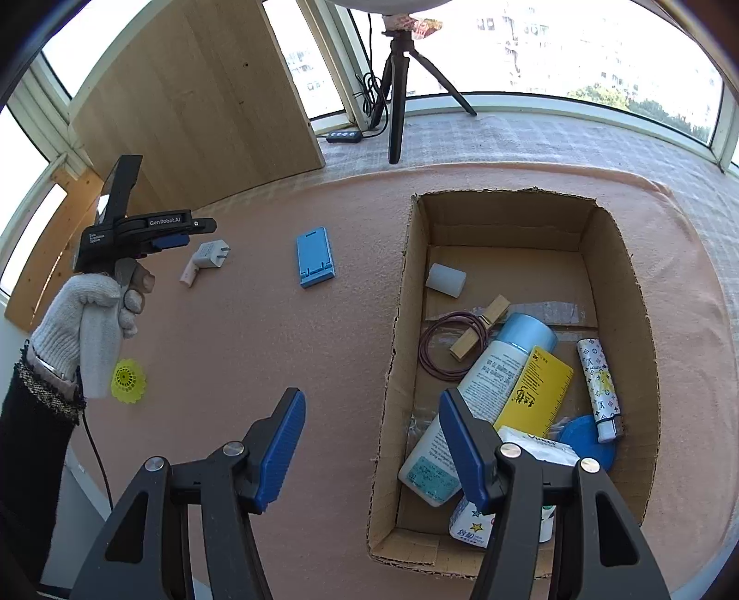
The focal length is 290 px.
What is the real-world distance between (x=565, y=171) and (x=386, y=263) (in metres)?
0.265

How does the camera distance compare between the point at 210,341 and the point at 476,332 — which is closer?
the point at 476,332

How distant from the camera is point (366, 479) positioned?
191 millimetres

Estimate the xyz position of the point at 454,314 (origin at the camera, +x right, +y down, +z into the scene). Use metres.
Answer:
(0.064, -0.005, 0.212)

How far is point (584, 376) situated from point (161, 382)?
18.06 inches

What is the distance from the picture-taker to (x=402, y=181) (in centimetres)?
31.8

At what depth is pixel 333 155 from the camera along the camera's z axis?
397 mm

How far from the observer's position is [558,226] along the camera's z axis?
7.91 inches

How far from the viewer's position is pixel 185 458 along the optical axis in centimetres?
24.0

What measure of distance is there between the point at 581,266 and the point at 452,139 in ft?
0.867

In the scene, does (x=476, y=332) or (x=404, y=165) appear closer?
(x=476, y=332)

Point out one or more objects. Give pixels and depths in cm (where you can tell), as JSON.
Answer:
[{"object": "adapter", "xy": [210, 255], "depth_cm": 33.3}, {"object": "black tripod", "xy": [399, 87], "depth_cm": 27.4}, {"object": "yellow shuttlecock", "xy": [128, 381]}, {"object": "lotion bottle", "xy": [480, 393], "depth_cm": 16.5}, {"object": "cardboard box", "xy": [396, 333], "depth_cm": 16.8}]

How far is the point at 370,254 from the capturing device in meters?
0.281

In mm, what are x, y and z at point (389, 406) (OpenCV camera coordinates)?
(10, 48, 154)

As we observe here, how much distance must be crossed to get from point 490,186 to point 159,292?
51.7 centimetres

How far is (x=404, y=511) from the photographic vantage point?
16.9 centimetres

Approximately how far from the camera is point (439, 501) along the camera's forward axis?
0.481ft

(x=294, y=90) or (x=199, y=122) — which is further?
(x=199, y=122)
